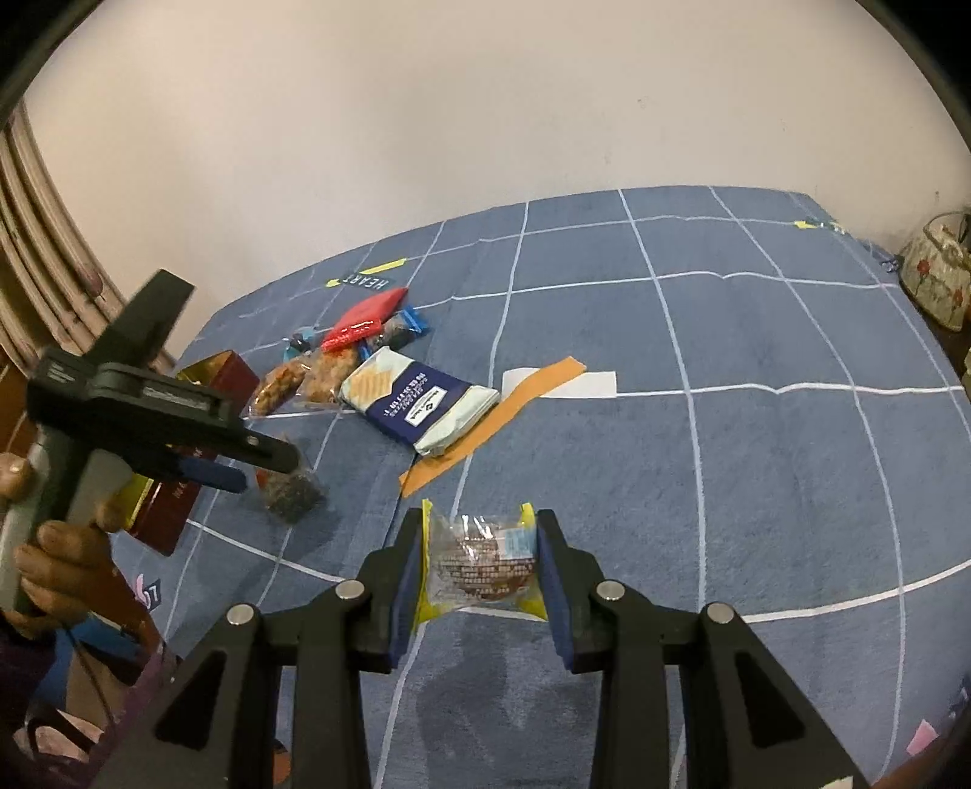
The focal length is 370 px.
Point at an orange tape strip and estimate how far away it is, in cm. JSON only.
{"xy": [564, 371], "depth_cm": 23.4}
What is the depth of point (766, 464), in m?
0.15
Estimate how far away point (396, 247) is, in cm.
49.4
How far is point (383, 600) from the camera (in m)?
0.07
